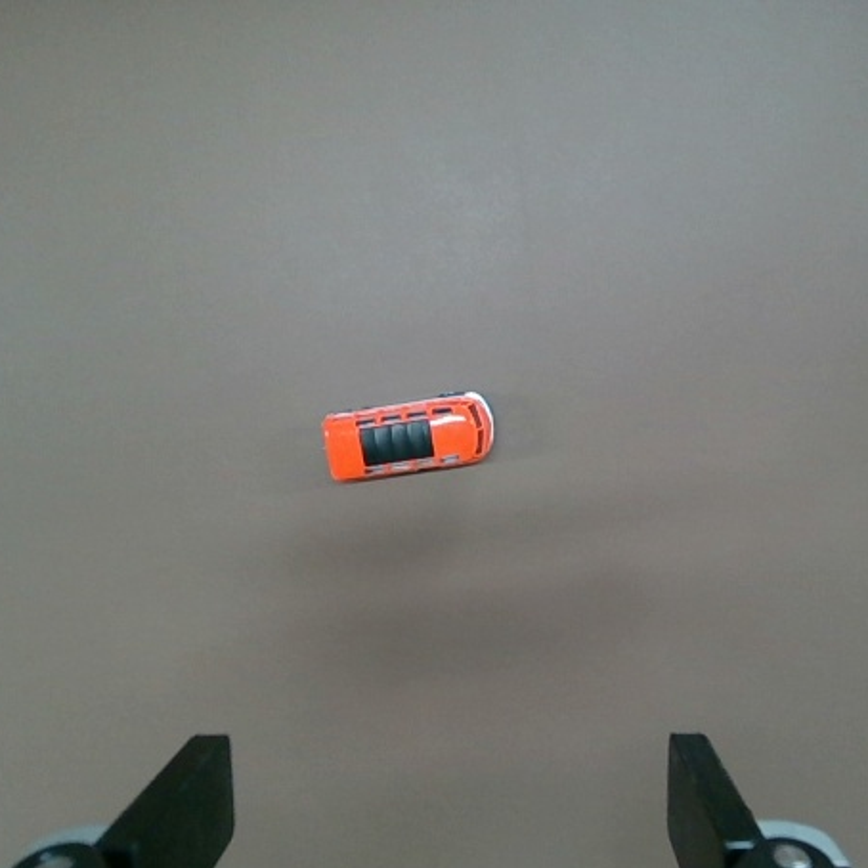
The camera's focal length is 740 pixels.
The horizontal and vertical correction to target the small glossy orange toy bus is 1 inch left and 2 inches up.
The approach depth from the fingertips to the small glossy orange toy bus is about 15 inches.
